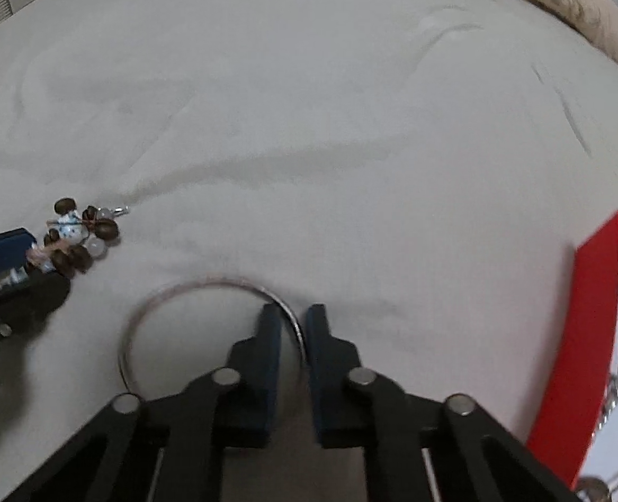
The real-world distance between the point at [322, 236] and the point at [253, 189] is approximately 4 centimeters.
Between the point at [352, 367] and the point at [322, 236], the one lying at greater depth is the point at [322, 236].
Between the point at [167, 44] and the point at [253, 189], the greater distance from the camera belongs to the point at [167, 44].
